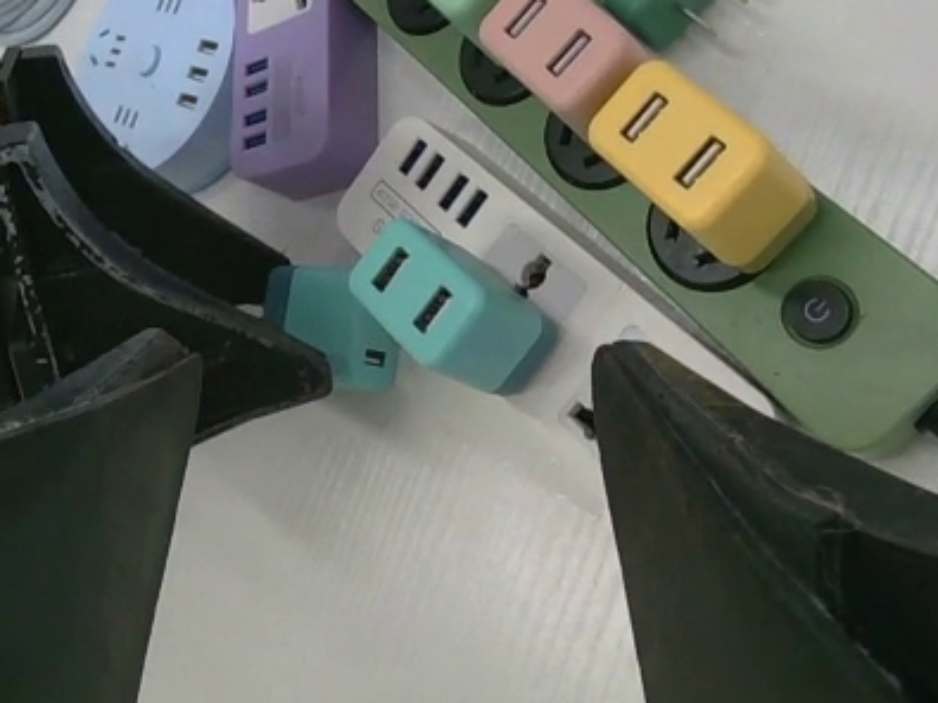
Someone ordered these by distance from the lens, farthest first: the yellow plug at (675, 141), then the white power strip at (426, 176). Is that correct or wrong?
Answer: wrong
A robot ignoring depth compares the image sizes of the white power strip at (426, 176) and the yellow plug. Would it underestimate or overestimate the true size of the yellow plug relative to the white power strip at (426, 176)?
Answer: overestimate
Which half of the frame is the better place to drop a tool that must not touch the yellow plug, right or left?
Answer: left
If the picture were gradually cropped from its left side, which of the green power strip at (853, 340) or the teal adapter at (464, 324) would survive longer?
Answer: the green power strip
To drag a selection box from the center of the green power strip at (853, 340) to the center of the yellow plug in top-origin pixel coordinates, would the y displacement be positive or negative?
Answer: negative
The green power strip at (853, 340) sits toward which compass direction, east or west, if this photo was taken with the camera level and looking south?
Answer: west
